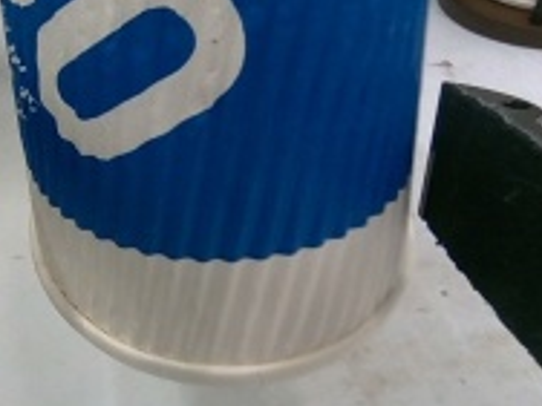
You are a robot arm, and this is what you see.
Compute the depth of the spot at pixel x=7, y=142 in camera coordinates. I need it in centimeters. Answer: Approximately 27.7 centimeters.
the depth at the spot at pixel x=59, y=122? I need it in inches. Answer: Approximately 3.6 inches.
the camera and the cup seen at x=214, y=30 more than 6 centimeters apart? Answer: Yes.
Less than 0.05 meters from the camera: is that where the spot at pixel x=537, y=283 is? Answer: No.
